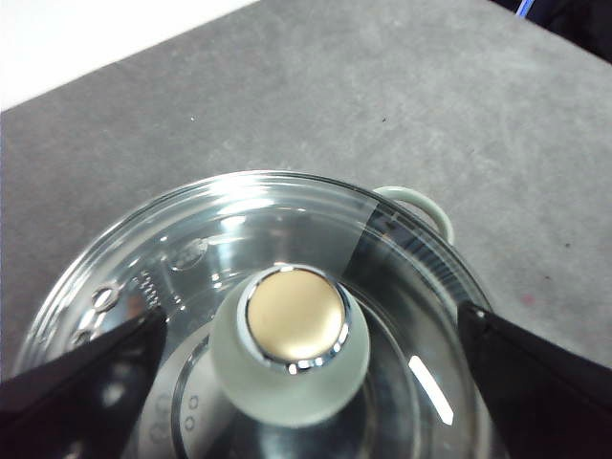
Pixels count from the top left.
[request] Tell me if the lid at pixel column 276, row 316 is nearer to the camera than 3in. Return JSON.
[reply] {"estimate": false}
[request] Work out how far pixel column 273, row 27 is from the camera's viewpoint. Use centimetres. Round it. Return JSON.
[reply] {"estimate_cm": 60}
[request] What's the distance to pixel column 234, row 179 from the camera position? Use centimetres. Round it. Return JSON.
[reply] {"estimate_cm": 28}
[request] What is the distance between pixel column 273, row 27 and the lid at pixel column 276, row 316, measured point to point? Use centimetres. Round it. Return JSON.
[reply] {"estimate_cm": 53}
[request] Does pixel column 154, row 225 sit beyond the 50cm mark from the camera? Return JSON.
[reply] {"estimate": false}
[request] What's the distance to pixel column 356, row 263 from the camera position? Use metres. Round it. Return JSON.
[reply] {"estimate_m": 0.29}
